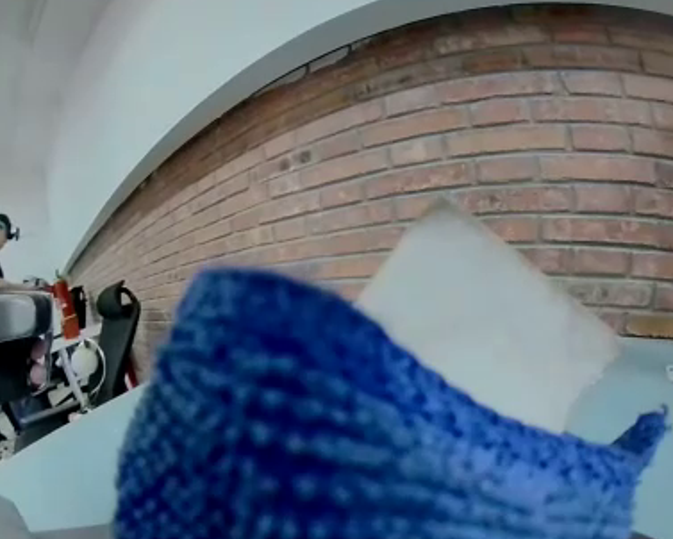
In terms of distance to the camera, which is greater: the surface at (406, 163) or the surface at (616, 252)? Tell me briefly.

The surface at (406, 163) is more distant.

Tell me the distance from the viewpoint to the surface at (163, 272). [metres] A rough figure will do. Tell me briefly.

1.25 m or so.

Is the camera more than 0.5 m away from the surface at (179, 213)?

Yes.

Identify the one closer to the camera: the surface at (138, 273) or the surface at (423, 184). Tell me briefly.

Should be the surface at (423, 184).

What depth would a depth sensor at the camera report for the surface at (573, 132) (metres)? A rough figure will do. Tell me briefly.

I'd estimate 0.39 m.

Give an estimate of the distance between the surface at (406, 163) and the surface at (179, 213). [metres] A rough figure will do. Tell me briefly.

They're about 0.94 m apart.

